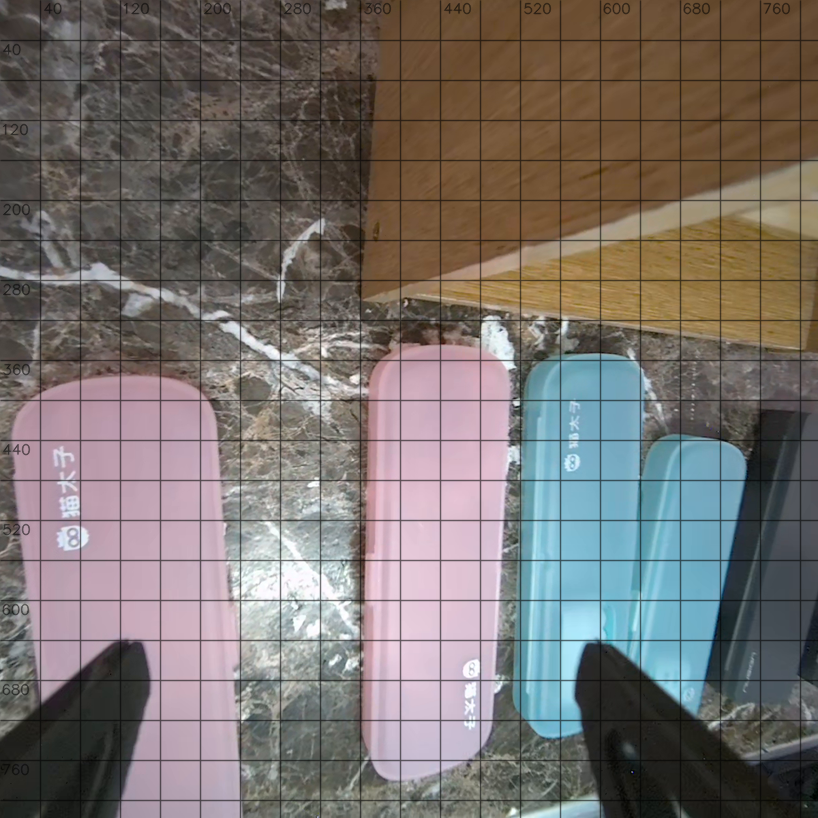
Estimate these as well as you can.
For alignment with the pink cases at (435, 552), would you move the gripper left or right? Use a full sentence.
Relative to the gripper, the pink cases at (435, 552) is on the right.
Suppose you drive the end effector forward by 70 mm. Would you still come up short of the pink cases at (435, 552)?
Yes.
